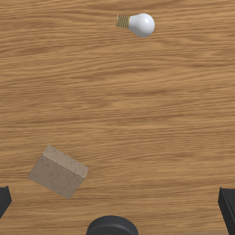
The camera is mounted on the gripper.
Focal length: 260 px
The lateral shift required before the jaws line up with the bulb is 4 millimeters right.
The distance separating the box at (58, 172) from the fingertips is 292 millimeters.
In the wrist camera image, the vertical offset of the bulb from the gripper's pointing line is 45 millimeters up.
